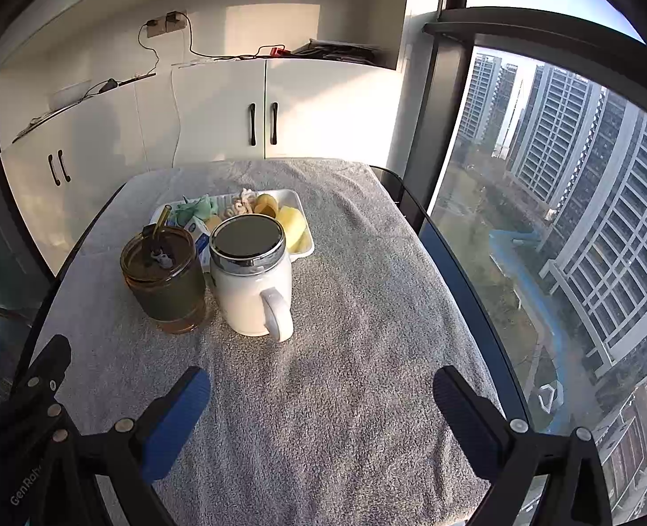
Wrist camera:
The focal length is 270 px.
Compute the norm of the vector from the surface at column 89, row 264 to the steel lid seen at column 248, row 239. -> 37.9 centimeters
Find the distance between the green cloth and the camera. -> 37.5 centimeters
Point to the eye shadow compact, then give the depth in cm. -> no eye shadow compact in view
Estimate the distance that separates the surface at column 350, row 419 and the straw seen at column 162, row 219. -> 27.7 centimeters
